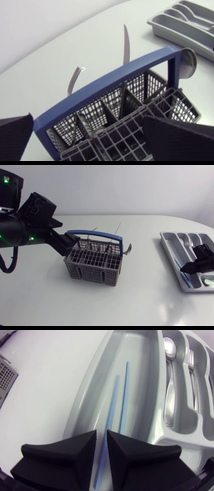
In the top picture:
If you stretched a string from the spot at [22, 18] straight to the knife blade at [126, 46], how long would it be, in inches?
19.7 inches
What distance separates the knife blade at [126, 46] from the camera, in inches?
11.6 inches
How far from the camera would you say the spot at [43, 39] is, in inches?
27.7 inches
